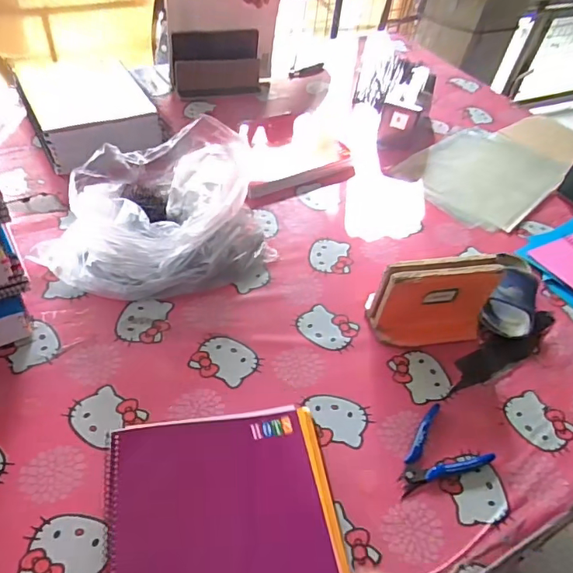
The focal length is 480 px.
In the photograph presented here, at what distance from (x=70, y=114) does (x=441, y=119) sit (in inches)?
33.18

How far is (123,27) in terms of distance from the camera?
5.418 ft

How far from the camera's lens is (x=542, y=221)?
0.962 m

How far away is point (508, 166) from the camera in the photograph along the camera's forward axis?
3.537 feet

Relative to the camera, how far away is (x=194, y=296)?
0.712 metres

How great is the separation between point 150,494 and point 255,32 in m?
1.051

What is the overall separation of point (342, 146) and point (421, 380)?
607 millimetres

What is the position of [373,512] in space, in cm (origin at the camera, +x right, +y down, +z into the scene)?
(9.5, 24.9, 52.2)

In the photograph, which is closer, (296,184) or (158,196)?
(158,196)

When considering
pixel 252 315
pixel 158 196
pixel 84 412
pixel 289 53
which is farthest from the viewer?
pixel 289 53

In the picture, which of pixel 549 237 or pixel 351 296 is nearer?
pixel 351 296

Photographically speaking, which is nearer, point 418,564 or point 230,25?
point 418,564

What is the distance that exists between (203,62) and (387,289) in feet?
2.572

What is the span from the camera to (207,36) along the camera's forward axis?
3.624ft

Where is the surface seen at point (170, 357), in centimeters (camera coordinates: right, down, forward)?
(-15.5, 9.5, 62.6)

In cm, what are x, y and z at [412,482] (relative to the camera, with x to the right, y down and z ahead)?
(14.2, 22.3, 54.5)

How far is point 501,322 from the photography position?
749 millimetres

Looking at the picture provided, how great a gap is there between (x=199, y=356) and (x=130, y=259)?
160 mm

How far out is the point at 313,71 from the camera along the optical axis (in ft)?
4.262

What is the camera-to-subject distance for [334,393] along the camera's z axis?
618 millimetres

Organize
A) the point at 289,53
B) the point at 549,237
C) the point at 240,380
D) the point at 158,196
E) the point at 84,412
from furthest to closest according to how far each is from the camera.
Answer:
the point at 289,53
the point at 549,237
the point at 158,196
the point at 240,380
the point at 84,412

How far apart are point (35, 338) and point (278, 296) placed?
13.65 inches

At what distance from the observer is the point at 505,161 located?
1.087 m
